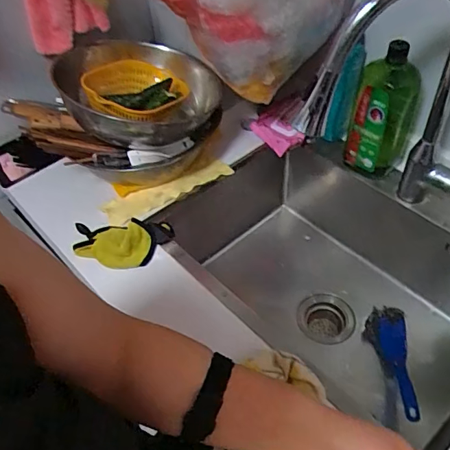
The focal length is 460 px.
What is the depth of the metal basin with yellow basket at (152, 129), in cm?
87.3
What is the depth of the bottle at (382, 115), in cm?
81.1
